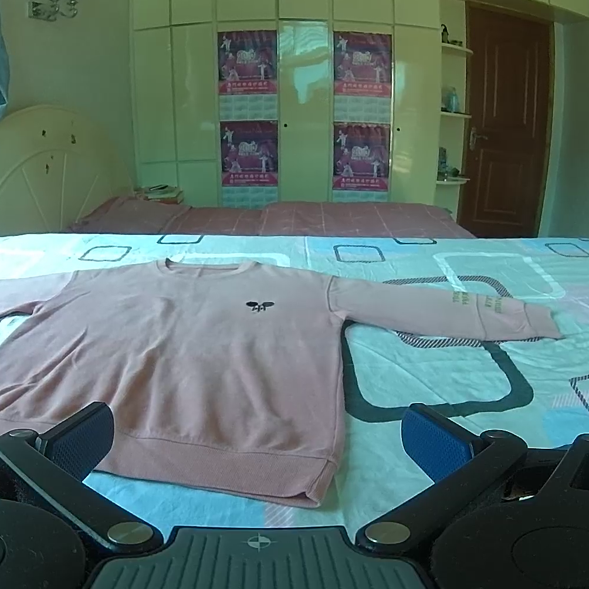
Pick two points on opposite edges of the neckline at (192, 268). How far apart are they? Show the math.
True size ~ 18.4 cm
Endpoints: (155, 267), (247, 270)
Apparent size = sqrt((247 - 155)**2 + (270 - 267)**2) = 92 px
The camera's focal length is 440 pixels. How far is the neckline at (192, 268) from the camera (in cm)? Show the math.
Depth = focal length * true size / apparent size = 440 * 18.4 / 92 = 88.0 cm
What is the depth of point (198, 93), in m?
2.681
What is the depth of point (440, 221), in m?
1.973
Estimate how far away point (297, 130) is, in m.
2.748
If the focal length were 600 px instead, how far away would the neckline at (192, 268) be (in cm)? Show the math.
Depth = focal length * true size / apparent size = 600 * 18.4 / 92 = 120.0 cm
